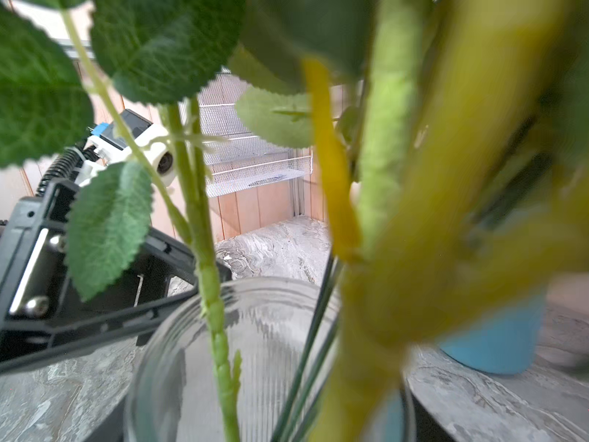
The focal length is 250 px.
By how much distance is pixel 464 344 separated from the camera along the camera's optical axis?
29.0 centimetres

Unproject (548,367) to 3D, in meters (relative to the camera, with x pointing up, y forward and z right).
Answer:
(-0.144, 0.301, 0.265)

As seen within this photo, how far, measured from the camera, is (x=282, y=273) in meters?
0.484

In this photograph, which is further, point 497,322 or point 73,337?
point 497,322

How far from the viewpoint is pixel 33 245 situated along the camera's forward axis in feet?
0.253

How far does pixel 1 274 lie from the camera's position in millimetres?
72

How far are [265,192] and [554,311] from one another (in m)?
0.621

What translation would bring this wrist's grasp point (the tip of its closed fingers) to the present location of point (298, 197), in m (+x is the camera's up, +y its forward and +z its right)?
(0.121, 0.732, 0.019)

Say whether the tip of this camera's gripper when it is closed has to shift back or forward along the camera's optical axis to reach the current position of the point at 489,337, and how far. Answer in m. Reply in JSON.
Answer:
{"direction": "forward", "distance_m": 0.180}

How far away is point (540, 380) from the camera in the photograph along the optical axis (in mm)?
287

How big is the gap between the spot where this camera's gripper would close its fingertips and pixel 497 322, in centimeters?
27.2

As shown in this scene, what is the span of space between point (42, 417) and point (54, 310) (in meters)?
0.299

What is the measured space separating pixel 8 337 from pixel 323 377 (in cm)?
10.6

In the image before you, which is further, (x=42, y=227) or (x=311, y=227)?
(x=311, y=227)

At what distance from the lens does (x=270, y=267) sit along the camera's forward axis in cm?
50.9

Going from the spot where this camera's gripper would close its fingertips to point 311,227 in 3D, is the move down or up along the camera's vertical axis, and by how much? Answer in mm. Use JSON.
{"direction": "up", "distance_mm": 32}

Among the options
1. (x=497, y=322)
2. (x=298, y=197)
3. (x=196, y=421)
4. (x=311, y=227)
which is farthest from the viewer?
(x=298, y=197)

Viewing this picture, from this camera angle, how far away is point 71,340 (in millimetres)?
78

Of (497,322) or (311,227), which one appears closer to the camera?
(497,322)

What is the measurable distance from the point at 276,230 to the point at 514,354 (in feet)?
1.661

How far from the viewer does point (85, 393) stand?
263 mm

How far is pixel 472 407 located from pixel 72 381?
44.4 cm

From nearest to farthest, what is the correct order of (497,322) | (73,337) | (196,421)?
(196,421) < (73,337) < (497,322)

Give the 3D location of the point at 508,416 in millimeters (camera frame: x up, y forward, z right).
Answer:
(-166, 254, 192)

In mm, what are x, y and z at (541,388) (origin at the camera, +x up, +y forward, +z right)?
(-154, 279, 240)

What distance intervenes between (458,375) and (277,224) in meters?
0.519

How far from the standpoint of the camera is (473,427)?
0.802 feet
